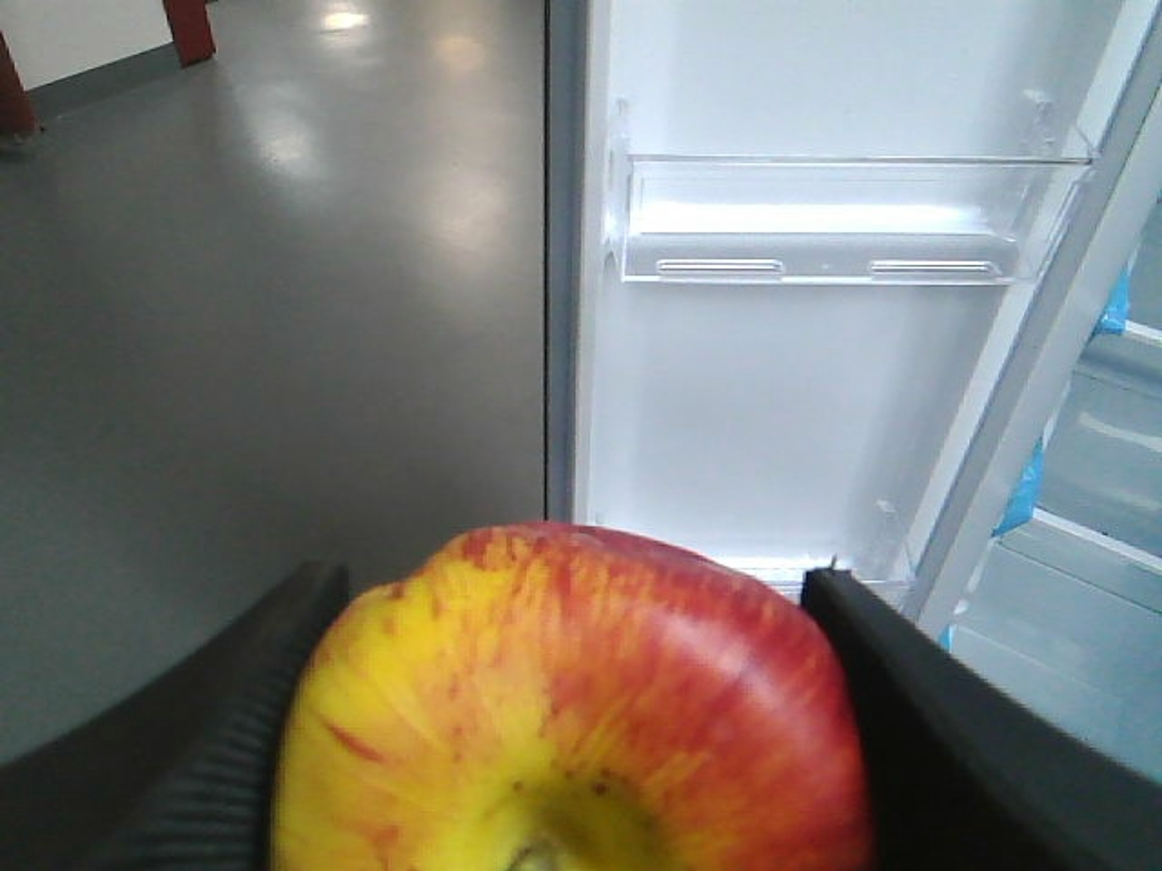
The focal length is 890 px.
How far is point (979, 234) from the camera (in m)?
0.592
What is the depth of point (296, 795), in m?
0.086
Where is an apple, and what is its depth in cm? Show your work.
Position in the image: (571, 697)
Edge pixels: (296, 696), (846, 696)
Apparent size = 846 − 296 = 550 px
Physical size ≈ 5.6 cm
Distance = focal length × physical size ÷ apparent size = 890 × 5.6 ÷ 550 = 9.1 cm
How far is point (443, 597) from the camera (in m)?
0.093
